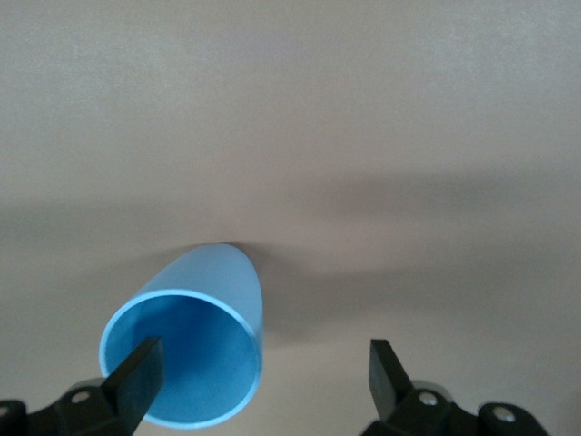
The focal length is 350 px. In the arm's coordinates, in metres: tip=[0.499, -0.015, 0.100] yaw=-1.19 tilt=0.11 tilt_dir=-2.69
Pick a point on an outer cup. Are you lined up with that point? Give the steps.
Outer cup: at (211, 388)
Where the gripper would land: (275, 266)
Gap right in the picture ~ -0.035 m
Gap up in the picture ~ -0.041 m
Picture right, in the arm's axes = (cos(yaw), sin(yaw)) = (cos(-1.19), sin(-1.19)) = (0.372, -0.928)
Picture up, in the arm's axes = (-sin(yaw), cos(yaw)) = (0.928, 0.372)
Move = gap right * picture right + gap up * picture up = -0.035 * (0.372, -0.928) + (-0.041) * (0.928, 0.372) = (-0.051, 0.017) m
New position = tip + move = (0.499, -0.015) + (-0.051, 0.017) = (0.448, 0.002) m
Distance to move = sqrt((-0.051)**2 + 0.017**2) = 0.054 m
Lined up (within 0.02 m)? 0.054 >= 0.02, so no
